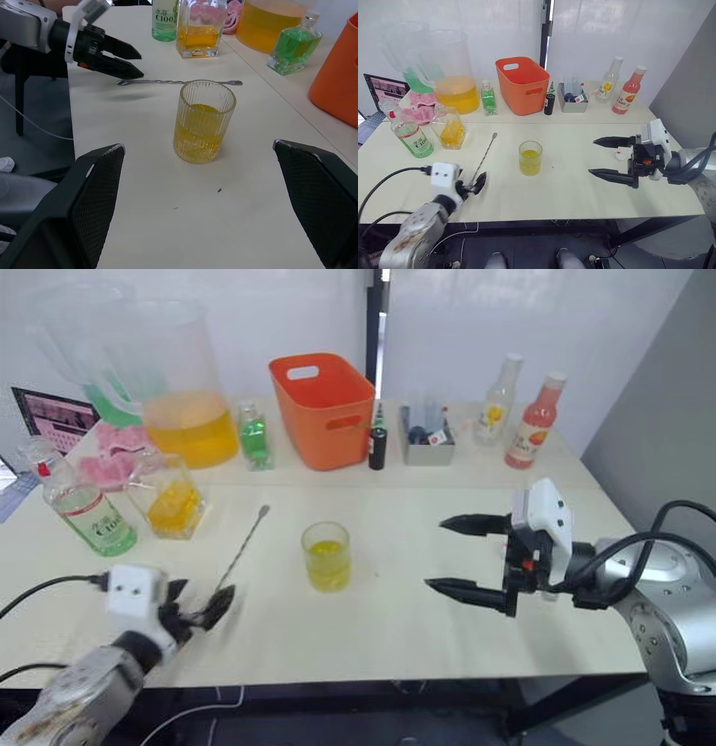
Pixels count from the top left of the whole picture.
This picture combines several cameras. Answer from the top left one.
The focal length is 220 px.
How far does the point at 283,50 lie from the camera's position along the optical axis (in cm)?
48.8

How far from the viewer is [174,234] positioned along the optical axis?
0.24 metres

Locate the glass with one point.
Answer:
[203,120]

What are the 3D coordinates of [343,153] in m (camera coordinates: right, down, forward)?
(0.270, 0.033, 0.354)

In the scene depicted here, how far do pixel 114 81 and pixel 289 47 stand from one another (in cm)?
38.0

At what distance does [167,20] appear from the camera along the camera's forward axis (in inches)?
20.30

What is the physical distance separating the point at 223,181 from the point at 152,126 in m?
0.14

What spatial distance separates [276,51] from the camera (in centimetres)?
50.5

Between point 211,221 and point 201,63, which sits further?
point 201,63

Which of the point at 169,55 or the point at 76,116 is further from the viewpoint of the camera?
the point at 169,55

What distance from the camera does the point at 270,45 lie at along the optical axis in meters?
0.56

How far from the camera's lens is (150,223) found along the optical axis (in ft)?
0.80

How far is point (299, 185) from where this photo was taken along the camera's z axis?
3.32 inches

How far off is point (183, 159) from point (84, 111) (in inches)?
6.83

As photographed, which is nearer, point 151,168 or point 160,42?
point 151,168

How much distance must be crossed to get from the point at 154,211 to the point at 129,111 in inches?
6.78

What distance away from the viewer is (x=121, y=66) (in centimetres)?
34.2

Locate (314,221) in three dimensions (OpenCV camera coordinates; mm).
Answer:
(47, 31, 76)
